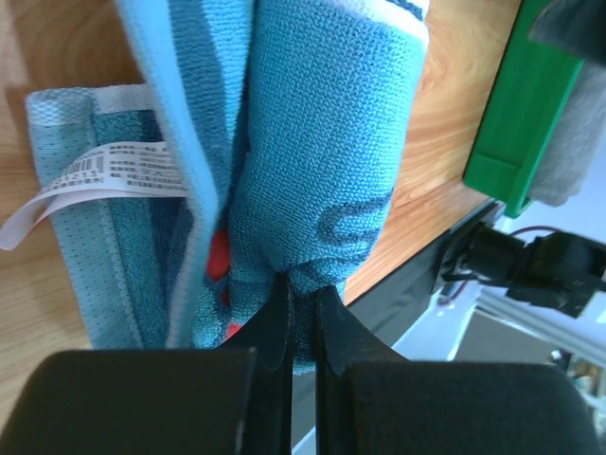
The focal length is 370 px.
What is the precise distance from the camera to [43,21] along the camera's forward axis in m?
0.08

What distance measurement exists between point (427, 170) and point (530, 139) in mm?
109

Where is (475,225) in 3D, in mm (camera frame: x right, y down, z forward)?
(212, -7, 469)

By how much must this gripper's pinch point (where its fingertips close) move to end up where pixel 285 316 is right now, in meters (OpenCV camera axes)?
(-0.005, 0.002, -0.052)

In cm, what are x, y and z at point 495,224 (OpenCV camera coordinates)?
(29.5, -1.0, 58.2)

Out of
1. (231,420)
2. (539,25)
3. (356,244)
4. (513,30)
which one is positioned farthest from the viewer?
(513,30)

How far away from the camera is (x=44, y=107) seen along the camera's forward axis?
8.5 centimetres

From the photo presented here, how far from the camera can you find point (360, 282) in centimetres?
28.4

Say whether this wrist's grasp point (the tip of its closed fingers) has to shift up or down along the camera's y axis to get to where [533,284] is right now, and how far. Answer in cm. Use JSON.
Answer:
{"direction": "down", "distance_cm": 4.0}

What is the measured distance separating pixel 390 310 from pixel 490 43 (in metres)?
0.25

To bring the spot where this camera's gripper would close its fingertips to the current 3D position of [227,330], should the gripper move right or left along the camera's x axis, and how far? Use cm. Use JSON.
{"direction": "left", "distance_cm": 2.8}

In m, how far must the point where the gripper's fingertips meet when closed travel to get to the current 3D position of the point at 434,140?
0.19

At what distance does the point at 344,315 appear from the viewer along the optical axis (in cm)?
10.0

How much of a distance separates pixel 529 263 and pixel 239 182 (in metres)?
0.40

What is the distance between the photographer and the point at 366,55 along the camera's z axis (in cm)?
8.9

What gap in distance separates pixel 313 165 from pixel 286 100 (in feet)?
0.06

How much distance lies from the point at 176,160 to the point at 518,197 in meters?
0.34

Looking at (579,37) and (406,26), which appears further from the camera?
(579,37)

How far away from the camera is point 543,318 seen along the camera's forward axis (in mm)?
702

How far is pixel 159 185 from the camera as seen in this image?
96mm

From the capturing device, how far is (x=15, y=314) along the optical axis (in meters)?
0.10

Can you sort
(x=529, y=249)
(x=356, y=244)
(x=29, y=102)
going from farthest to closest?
(x=529, y=249) > (x=356, y=244) > (x=29, y=102)

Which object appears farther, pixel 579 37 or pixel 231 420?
pixel 579 37

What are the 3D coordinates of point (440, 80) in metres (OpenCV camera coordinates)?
(0.090, -0.102, 0.251)

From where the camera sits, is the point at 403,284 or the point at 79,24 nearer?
the point at 79,24

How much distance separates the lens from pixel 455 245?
44.0cm
